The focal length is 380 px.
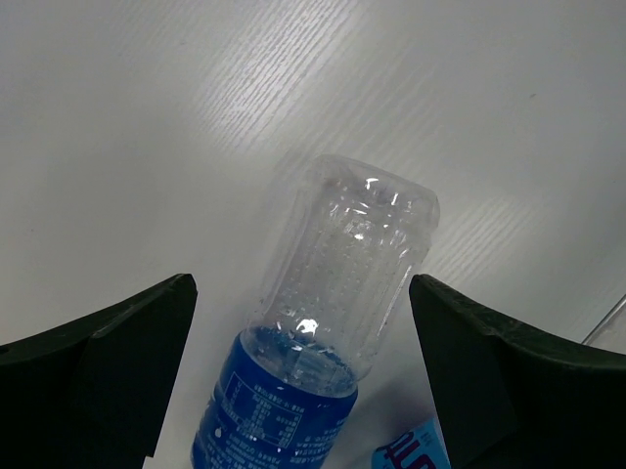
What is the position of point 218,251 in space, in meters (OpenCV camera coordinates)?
(-0.054, 0.006, 0.211)

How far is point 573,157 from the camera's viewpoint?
205 mm

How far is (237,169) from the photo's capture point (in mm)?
208

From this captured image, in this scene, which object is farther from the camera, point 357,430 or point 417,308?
point 357,430

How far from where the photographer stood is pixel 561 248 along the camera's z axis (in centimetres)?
20.8

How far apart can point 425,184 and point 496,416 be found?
14.5 cm

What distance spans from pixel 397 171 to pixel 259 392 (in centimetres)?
13.0

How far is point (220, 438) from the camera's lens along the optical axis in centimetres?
16.2

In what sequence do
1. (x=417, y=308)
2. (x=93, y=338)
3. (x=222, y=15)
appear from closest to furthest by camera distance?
(x=93, y=338)
(x=417, y=308)
(x=222, y=15)

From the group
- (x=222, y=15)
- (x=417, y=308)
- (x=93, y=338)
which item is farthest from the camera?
(x=222, y=15)

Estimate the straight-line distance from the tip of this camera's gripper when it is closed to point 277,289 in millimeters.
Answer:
65

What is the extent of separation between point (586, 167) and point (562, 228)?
0.035 metres

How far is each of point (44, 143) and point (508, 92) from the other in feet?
0.830

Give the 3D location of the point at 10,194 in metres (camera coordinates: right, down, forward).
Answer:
(-0.170, -0.025, 0.210)

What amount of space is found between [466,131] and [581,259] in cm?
9.5

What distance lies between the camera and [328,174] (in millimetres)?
206

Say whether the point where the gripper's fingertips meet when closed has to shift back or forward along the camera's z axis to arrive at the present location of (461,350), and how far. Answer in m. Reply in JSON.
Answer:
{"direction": "back", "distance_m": 0.051}

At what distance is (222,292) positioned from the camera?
0.213 metres

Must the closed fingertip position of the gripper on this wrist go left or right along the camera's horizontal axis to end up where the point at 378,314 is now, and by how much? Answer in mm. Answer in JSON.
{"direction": "right", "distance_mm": 40}

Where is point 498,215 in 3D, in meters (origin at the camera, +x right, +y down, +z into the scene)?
(0.099, -0.013, 0.208)

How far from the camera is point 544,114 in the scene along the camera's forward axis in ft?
0.667

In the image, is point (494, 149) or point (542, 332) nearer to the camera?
point (542, 332)

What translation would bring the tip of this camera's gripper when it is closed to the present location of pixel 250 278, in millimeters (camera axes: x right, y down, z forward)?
(-30, 5, 63)

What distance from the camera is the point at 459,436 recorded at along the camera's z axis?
100 millimetres

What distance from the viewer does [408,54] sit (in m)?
0.202

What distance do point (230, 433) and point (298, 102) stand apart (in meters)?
0.164
